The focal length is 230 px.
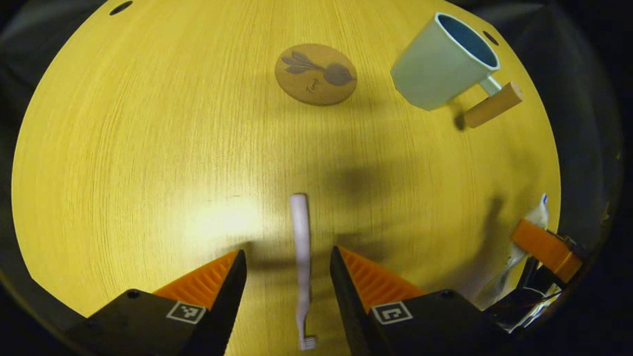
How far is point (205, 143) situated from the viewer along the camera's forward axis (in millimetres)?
166

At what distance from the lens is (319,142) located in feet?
0.60

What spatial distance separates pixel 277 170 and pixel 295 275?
0.329 feet

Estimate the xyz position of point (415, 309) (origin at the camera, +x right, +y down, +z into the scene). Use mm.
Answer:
(45, 66, 74)

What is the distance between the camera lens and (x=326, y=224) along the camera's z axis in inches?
6.98

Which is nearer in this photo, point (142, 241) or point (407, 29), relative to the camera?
point (142, 241)

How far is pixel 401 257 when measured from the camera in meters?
0.19

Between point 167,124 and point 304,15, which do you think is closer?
point 167,124

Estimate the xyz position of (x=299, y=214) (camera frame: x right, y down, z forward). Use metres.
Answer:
(-0.013, 0.032, 0.167)

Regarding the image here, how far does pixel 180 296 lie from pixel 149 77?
232 mm

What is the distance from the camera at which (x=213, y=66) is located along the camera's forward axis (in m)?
0.17

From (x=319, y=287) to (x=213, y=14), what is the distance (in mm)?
366

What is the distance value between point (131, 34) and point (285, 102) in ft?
0.87

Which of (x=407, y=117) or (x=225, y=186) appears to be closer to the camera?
(x=225, y=186)

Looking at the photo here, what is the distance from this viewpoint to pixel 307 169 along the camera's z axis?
17.8 centimetres

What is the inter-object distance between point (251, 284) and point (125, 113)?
0.22m

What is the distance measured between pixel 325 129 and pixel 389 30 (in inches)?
7.74

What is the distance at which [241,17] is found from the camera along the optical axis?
0.622 feet

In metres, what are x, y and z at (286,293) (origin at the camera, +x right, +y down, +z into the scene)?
(-0.022, 0.113, 0.166)

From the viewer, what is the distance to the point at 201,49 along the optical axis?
0.574 feet

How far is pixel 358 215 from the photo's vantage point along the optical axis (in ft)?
0.60
